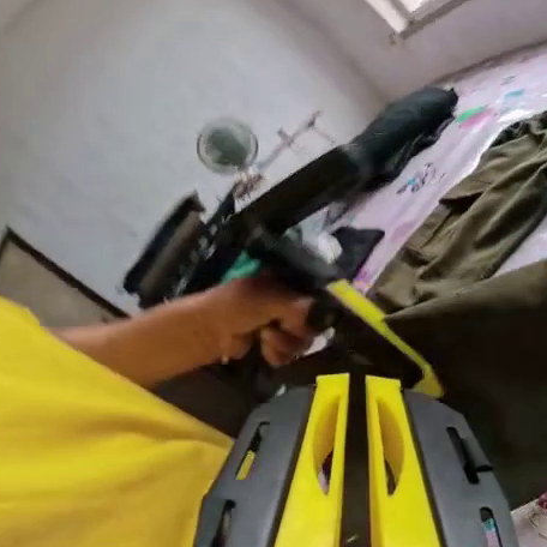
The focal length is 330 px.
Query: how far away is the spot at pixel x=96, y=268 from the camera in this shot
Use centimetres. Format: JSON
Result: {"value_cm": 247.8}
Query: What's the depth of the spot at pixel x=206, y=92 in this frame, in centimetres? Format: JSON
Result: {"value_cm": 264.6}
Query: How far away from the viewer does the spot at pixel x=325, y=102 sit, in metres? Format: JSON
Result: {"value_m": 2.863}
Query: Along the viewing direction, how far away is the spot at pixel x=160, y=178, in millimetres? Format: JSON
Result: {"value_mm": 2588}
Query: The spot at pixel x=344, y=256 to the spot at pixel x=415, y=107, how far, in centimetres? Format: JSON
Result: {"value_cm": 96.7}
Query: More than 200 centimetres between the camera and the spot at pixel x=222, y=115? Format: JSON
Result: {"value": true}
